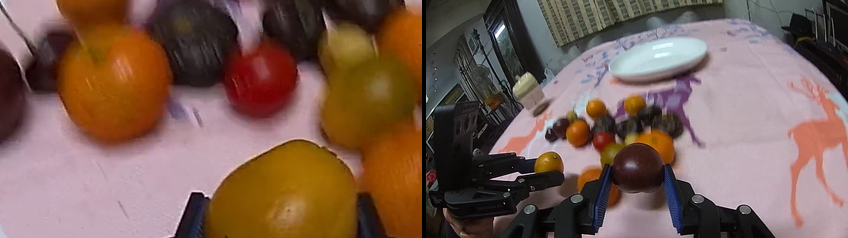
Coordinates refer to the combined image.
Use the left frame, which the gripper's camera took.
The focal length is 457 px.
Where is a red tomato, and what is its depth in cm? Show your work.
Position in the image: (260, 78)
Edges: (228, 100), (295, 61)
Size in the image = sqrt((295 - 228)**2 + (100 - 61)**2) = 78 px
True size ~ 3.0 cm
Distance = focal length * true size / size in the image = 457 * 3.0 / 78 = 17.6 cm
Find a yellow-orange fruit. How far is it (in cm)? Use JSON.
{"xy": [282, 219], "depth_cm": 9.7}
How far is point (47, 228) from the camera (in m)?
0.14
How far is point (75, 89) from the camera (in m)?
0.15
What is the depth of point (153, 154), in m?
0.17
